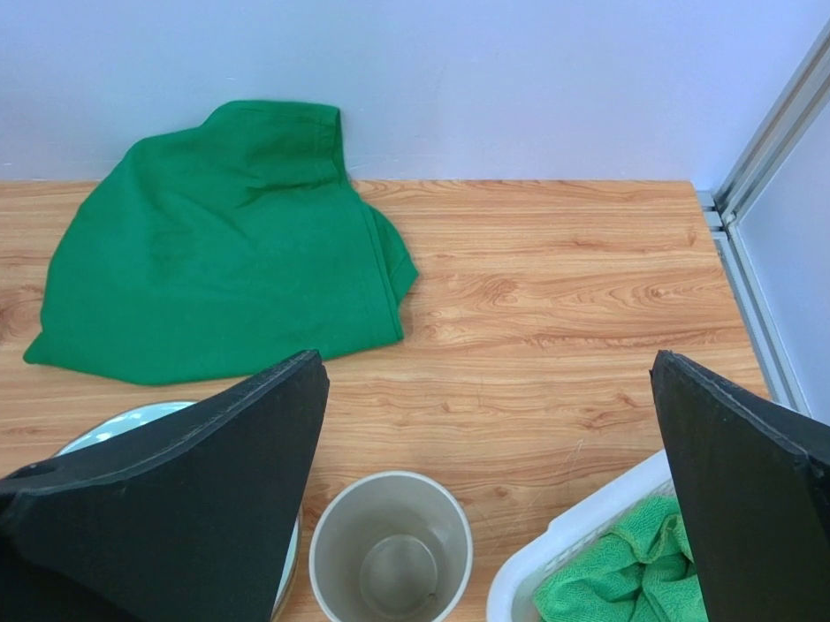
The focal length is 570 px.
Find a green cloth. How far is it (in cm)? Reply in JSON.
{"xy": [213, 264], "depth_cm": 49.8}
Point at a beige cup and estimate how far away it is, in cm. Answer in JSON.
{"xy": [392, 558], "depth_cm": 42.2}
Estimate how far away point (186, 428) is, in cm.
9.4
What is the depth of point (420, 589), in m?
0.413
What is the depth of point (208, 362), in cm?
47.2
